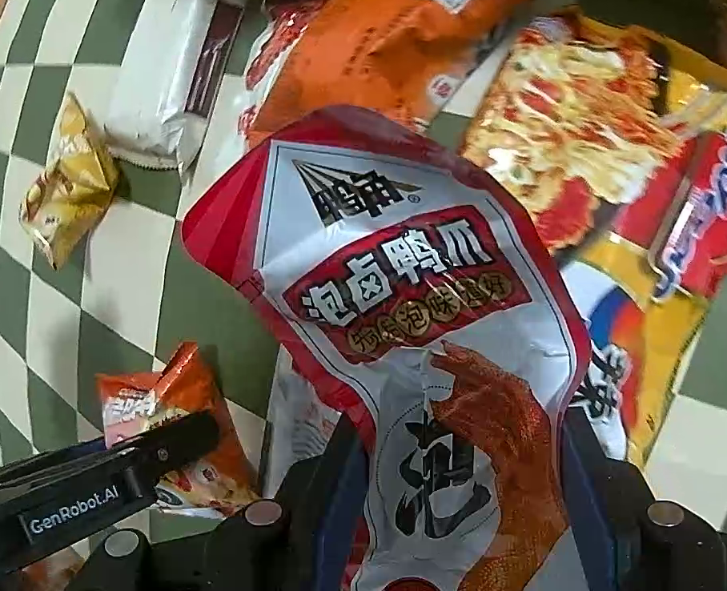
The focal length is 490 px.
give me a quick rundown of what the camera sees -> A gripper is at the bottom of the view, with a large red and white packet with Chinese writing between its jaws. Other colourful food packets, in orange, yellow, white and gold, are spread around it. They're on a green and cream checked surface.
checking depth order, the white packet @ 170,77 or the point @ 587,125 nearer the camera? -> the point @ 587,125
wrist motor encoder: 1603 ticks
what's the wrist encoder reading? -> 1603 ticks
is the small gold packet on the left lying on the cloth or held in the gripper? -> It's lying on the checked cloth.
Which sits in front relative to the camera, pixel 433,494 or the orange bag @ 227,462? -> pixel 433,494
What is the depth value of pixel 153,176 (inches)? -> 8.7 inches
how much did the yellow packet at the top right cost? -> Can't tell, there's no way to know its price from the photo.
